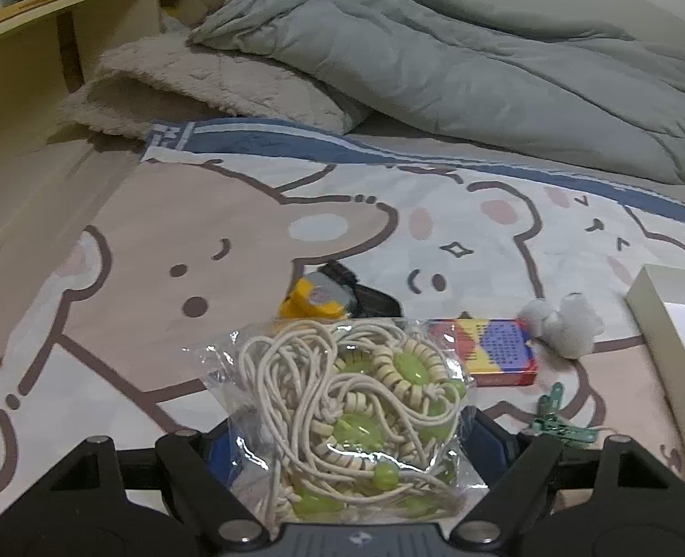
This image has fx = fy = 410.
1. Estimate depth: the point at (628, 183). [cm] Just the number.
60.6
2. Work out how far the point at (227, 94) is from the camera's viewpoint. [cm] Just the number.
52.9
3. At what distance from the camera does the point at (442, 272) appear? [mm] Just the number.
407
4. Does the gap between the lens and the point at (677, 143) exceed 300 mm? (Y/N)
Y.
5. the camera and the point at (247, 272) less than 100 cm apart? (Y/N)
Y.
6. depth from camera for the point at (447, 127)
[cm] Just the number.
64.7
